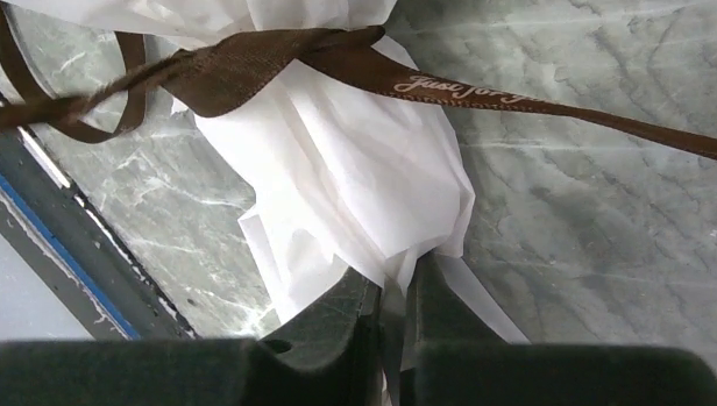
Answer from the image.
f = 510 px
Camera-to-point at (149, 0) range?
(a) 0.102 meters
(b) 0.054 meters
(a) 0.102 meters
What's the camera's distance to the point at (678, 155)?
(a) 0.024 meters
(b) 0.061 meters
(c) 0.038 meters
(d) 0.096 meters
(d) 0.096 meters
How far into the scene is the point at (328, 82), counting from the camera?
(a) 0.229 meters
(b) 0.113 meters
(b) 0.113 meters
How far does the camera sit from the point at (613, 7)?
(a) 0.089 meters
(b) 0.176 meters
(a) 0.089 meters
